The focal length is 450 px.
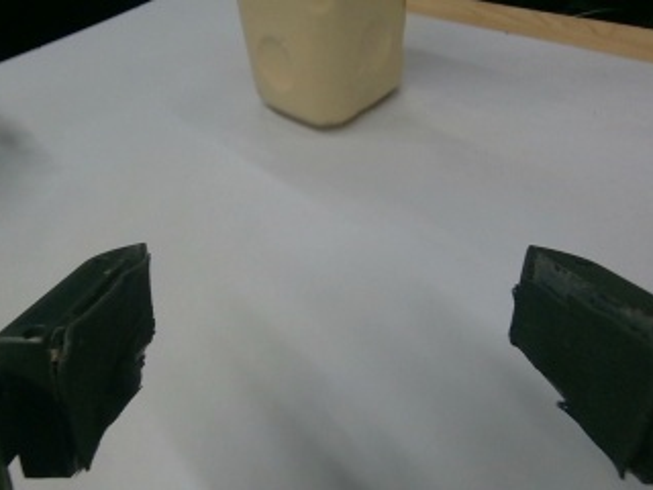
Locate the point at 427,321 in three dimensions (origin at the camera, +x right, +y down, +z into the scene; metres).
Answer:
(0.041, 0.031, 0.185)

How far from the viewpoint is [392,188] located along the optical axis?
242 millimetres

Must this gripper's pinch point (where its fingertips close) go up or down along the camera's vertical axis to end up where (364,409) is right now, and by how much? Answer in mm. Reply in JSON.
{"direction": "down", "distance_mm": 53}

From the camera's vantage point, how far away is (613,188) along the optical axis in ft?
0.748

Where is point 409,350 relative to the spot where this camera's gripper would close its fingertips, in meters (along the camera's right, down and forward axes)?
(0.033, 0.035, 0.064)

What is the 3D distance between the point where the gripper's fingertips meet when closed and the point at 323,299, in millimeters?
86

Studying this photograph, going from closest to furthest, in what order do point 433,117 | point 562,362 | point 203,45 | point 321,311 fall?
point 562,362
point 321,311
point 433,117
point 203,45

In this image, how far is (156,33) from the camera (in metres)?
0.441

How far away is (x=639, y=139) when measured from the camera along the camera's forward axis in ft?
0.823

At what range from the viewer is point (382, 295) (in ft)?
0.642

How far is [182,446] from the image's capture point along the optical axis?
0.515 feet

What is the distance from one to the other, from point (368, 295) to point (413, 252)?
32 mm

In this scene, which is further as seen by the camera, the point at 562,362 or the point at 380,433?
the point at 380,433

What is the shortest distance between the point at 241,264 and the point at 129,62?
29.4 cm

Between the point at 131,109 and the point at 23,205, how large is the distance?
11.5 cm

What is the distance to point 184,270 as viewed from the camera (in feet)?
0.708

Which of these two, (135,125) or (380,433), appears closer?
(380,433)

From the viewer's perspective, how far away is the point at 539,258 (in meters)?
0.088

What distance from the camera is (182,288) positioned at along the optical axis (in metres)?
0.208

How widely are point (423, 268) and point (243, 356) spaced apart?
88mm

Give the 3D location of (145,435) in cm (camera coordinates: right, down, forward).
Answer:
(-6.8, 7.2, 16.1)

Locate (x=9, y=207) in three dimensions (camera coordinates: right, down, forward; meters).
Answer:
(-0.203, -0.024, 0.266)

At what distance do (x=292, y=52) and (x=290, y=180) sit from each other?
0.073 meters

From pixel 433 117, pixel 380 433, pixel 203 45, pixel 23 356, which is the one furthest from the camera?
pixel 203 45

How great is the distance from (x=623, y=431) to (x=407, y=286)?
0.416 ft

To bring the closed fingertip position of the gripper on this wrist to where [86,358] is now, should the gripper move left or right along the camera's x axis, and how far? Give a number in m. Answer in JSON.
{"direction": "left", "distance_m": 0.035}
